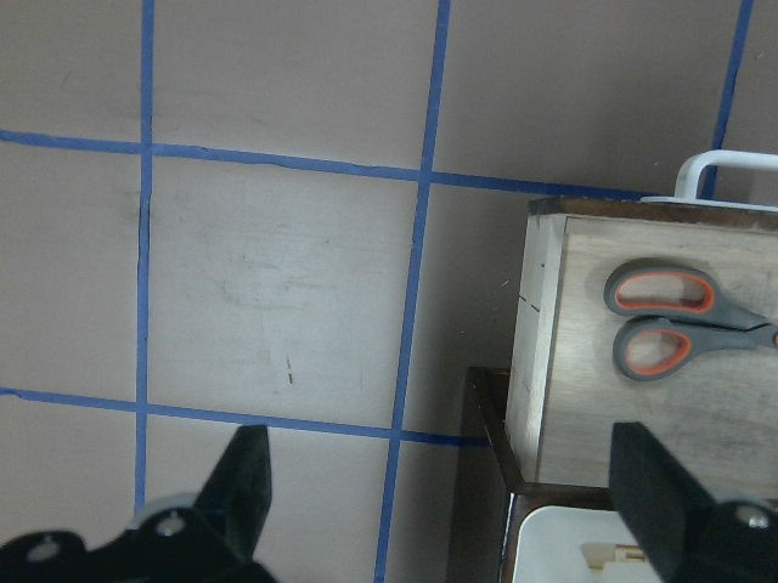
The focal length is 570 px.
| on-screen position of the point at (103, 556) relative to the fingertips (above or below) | Below. |
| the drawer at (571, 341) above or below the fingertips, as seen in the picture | Above. |
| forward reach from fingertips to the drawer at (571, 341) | 9 in. |
